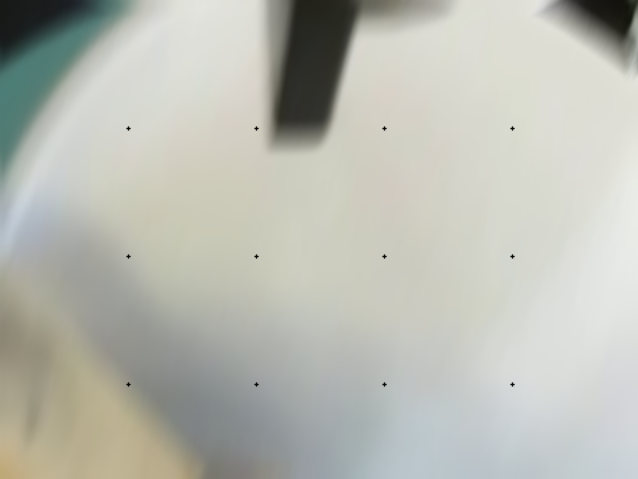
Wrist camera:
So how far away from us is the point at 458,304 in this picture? 36.0 centimetres
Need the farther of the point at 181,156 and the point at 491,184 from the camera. the point at 491,184
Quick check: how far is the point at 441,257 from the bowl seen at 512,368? 4.6 centimetres
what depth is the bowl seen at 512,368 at 37.1 centimetres
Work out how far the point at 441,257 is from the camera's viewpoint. 34.8 centimetres
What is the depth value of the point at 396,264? 34.8 centimetres
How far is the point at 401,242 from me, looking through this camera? 34.2 centimetres
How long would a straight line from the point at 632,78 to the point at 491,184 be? 4.4 centimetres
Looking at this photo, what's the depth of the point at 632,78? 31.1 centimetres
